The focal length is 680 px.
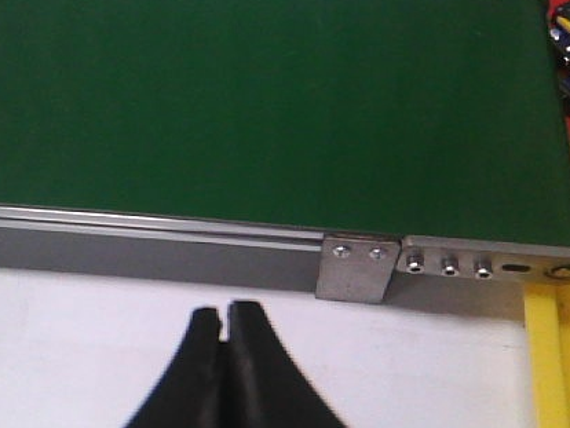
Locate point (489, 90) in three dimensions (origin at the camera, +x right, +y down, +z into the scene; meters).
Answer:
(0.098, -0.060, 0.335)

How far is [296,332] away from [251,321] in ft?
0.807

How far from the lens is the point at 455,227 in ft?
0.978

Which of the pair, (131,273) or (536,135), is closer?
(536,135)

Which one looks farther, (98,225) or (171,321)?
(171,321)

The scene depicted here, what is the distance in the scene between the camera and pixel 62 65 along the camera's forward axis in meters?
0.336

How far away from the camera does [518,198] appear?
30.6 centimetres

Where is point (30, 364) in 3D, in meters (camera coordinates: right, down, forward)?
(-0.127, 0.075, 0.335)

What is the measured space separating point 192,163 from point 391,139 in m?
0.093

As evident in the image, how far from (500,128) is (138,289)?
19.6 centimetres

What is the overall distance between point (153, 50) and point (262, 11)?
2.44 inches

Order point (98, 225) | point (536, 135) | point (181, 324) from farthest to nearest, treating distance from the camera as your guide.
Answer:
point (181, 324) → point (536, 135) → point (98, 225)

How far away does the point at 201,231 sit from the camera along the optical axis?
0.299 metres

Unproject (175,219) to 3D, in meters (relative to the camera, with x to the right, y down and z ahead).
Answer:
(-0.048, 0.003, 0.298)

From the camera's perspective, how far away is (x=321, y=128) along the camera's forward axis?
0.322 metres

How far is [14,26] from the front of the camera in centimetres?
34.7

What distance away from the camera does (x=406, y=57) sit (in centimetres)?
34.4

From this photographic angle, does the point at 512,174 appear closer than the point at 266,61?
Yes

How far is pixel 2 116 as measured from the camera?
320 millimetres

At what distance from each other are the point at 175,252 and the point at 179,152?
0.050 metres

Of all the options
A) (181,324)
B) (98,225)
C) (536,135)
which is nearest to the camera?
(98,225)

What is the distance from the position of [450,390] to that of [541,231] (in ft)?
0.295

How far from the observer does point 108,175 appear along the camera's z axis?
30.6cm
